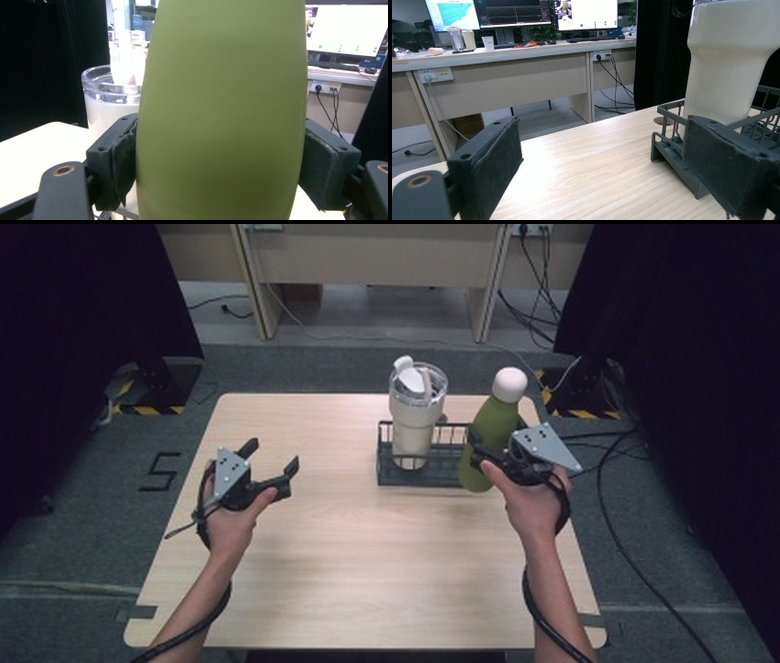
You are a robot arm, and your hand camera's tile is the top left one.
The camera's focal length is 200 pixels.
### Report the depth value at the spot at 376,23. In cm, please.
Its depth is about 139 cm.

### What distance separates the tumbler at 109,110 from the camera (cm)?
About 18 cm.

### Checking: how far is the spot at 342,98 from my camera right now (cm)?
133 cm from the camera.

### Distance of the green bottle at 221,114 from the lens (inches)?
Looks like 2 in.

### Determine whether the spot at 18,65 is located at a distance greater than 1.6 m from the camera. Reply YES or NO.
NO.

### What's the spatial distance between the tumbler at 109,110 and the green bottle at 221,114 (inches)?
It comes to 6 in.

